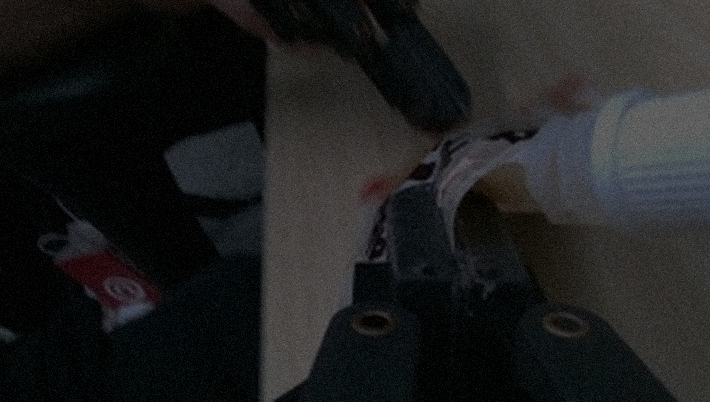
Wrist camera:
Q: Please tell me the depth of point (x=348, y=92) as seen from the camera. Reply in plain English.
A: Point (x=348, y=92) lies at roughly 28.7 centimeters from the camera.
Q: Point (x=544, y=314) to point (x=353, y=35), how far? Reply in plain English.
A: A straight line from point (x=544, y=314) to point (x=353, y=35) would be 14.7 centimeters long.
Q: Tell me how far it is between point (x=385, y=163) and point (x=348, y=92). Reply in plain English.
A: distance from point (x=385, y=163) to point (x=348, y=92) is roughly 6.4 centimeters
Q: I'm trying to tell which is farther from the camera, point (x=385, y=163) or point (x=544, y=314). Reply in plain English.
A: Of point (x=385, y=163) and point (x=544, y=314), the one with the larger depth is point (x=385, y=163).
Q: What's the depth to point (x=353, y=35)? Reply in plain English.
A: The distance between the lens and point (x=353, y=35) is 19.7 centimeters.
